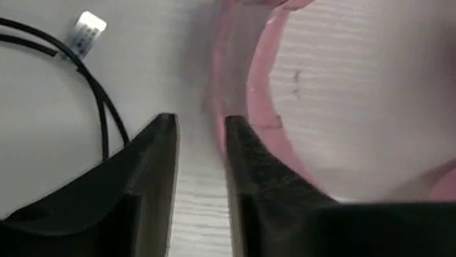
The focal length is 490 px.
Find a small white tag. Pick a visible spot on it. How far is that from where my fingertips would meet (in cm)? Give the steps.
Where the fingertips would meet: at (197, 124), depth ~ 14.9 cm
Small white tag: at (89, 26), depth ~ 20.3 cm
Forward = object depth - fingertip depth = 20.3 - 14.9 = 5.4 cm
Right of the fingertips ~ -4.7 cm
Down from the fingertips ~ -3.5 cm
Total distance = sqrt(forward**2 + right**2 + down**2) = sqrt(5.4**2 + (-4.7)**2 + (-3.5)**2) = 8.0 cm
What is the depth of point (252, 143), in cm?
11.7
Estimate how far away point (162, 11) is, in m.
0.209
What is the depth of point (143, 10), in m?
0.207
